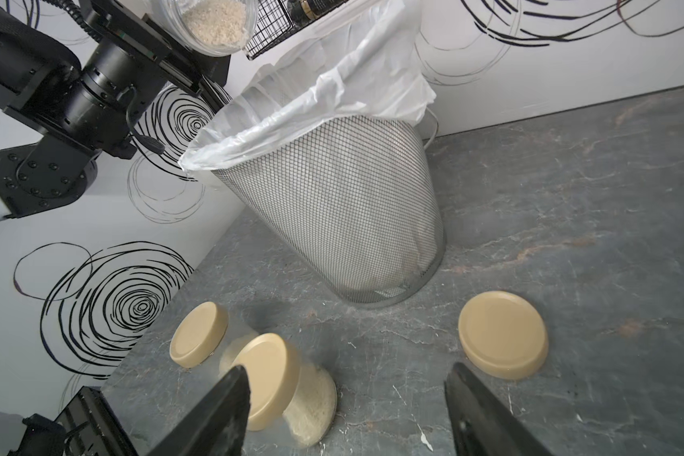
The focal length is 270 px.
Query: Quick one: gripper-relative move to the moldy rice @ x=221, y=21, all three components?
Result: left by 0.123 m, then up by 0.134 m, then forward by 0.244 m
